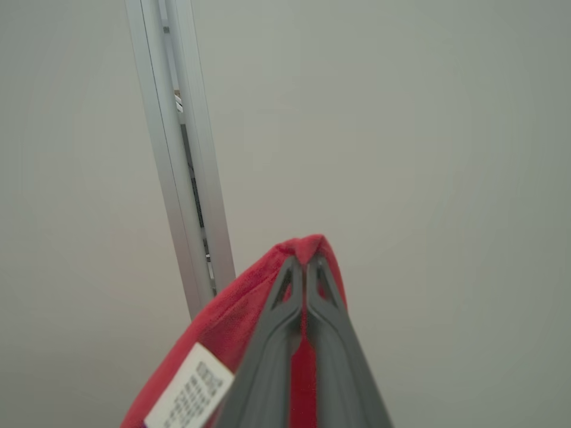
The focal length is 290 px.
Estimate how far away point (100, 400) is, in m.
0.431
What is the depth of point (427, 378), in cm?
45.3
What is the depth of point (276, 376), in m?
0.061
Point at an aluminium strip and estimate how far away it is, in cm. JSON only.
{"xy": [181, 179], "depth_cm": 37.1}
